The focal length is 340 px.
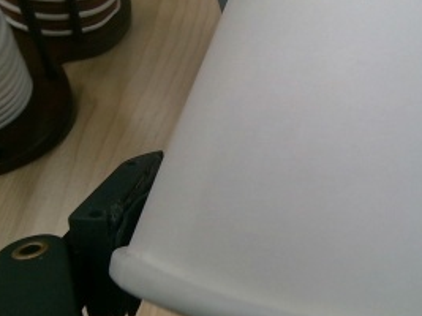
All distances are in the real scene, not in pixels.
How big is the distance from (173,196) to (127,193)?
0.01 meters

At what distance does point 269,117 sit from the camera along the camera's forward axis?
60 millimetres

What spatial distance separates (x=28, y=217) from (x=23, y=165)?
34 millimetres

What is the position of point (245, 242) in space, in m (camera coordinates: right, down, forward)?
(0.006, 0.013, 0.053)

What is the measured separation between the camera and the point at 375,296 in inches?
1.79

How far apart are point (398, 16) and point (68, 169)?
0.21m

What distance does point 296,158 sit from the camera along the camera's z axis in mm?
55

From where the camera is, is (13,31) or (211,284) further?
(13,31)

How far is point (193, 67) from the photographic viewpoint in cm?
28.5

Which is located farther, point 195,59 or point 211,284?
point 195,59

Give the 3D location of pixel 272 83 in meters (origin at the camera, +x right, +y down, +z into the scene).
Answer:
(0.011, -0.014, 0.062)

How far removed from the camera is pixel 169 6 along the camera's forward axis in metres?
0.32

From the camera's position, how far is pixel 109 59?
0.904 feet

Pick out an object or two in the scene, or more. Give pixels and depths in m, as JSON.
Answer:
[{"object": "cup", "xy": [343, 161], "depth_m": 0.053}]

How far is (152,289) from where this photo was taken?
0.06 metres

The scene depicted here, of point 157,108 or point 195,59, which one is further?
point 195,59

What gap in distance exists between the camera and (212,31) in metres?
0.31

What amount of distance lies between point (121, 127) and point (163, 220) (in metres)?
0.19
